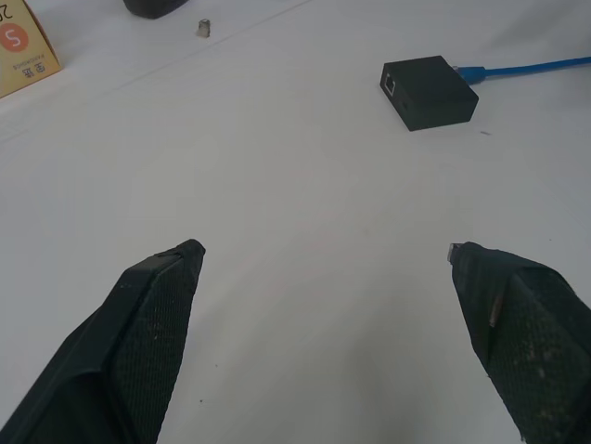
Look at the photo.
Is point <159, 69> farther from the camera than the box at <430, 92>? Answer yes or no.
Yes

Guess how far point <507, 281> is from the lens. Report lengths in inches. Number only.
2.9

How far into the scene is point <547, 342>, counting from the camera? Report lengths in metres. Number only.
0.063

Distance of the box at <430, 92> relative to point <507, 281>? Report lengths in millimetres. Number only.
194

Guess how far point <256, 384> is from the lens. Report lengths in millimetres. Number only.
144

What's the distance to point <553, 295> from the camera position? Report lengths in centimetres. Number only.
6.6

